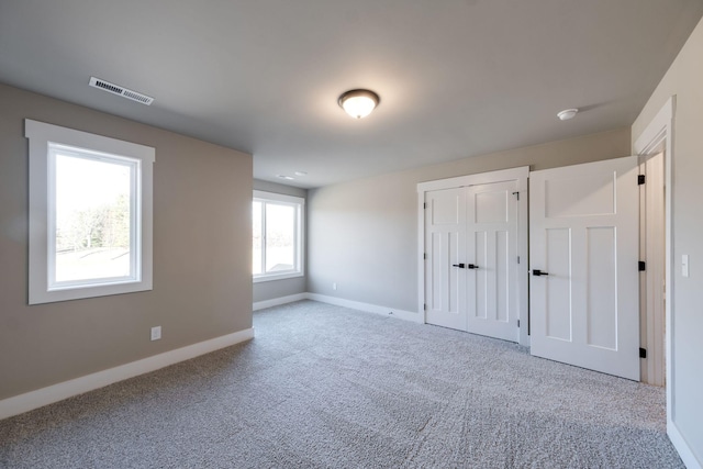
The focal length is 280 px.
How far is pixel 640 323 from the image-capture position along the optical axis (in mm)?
2598

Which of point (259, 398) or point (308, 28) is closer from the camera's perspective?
point (308, 28)

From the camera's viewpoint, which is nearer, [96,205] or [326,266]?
[96,205]

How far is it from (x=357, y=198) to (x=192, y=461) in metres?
4.24

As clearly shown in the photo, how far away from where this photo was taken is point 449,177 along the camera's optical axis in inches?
162

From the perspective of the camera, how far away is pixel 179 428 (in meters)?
1.95

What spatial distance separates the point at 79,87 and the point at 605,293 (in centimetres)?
494

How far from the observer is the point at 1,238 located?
209 cm

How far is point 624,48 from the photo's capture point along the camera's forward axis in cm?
170

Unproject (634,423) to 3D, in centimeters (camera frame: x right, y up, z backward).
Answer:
(203, -135, -201)

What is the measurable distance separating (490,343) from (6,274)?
4.70m

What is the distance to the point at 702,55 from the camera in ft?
4.83

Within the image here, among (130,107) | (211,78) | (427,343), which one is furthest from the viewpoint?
(427,343)

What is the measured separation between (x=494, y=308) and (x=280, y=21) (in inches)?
149

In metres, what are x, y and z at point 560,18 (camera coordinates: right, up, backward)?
(1.10, 1.14, -1.47)

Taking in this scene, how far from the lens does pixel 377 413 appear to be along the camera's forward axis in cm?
212

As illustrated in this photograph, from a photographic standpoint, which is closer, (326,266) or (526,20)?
(526,20)

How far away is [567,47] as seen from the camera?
169 centimetres

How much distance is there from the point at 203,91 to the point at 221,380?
2.52m

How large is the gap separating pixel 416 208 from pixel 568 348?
2551 millimetres

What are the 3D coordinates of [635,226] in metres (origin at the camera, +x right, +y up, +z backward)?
(2.65, 0.07, -2.62)

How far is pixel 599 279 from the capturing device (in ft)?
9.18

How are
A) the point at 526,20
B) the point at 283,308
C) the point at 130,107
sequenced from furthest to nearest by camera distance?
the point at 283,308 → the point at 130,107 → the point at 526,20
